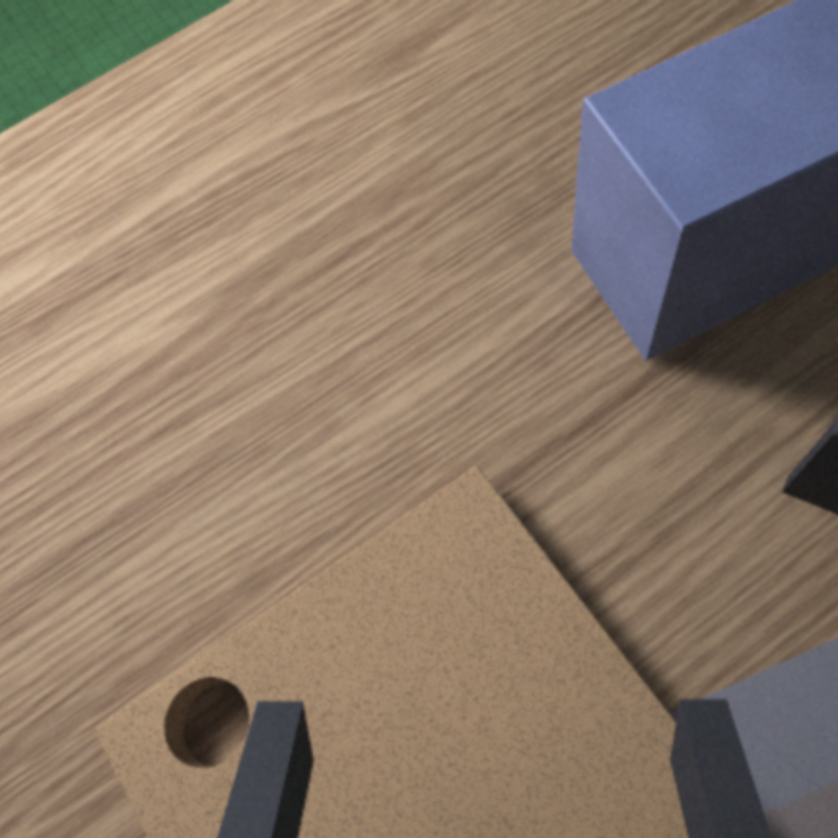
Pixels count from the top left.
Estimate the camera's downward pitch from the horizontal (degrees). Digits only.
65
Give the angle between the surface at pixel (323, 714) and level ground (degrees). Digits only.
0
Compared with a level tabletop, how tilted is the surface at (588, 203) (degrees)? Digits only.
90
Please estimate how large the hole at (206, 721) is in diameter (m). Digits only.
0.027
